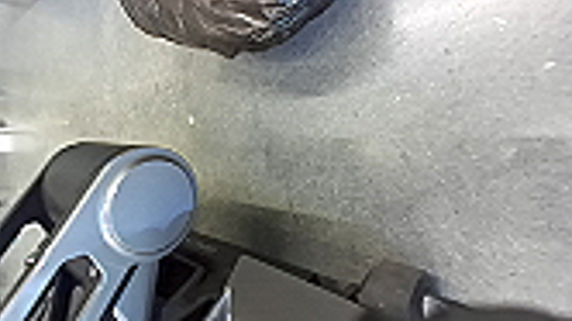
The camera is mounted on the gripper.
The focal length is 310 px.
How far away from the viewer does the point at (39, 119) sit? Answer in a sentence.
I'd estimate 1.406 metres.
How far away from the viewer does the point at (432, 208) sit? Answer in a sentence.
I'd estimate 0.411 metres.
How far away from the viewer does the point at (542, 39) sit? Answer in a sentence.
I'd estimate 0.336 metres.
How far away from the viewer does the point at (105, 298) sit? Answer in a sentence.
I'd estimate 0.310 metres.
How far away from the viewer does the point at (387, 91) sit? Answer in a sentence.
I'd estimate 0.440 metres.
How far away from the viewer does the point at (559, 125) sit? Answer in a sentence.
I'd estimate 0.330 metres.
